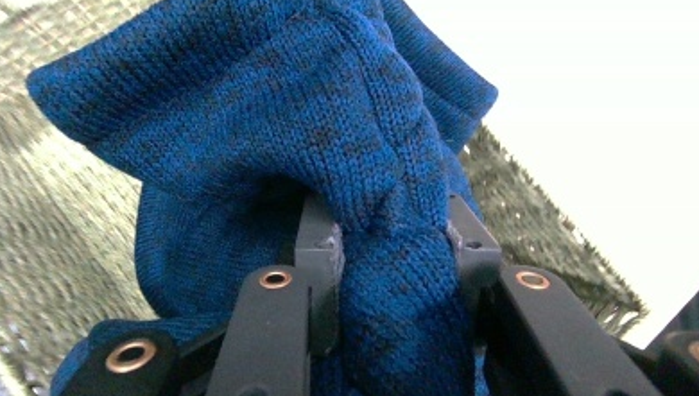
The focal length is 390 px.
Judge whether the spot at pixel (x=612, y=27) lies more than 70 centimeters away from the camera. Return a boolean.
false
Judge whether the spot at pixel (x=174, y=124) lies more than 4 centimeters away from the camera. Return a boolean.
true
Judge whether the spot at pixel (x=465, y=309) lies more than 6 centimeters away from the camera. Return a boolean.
true
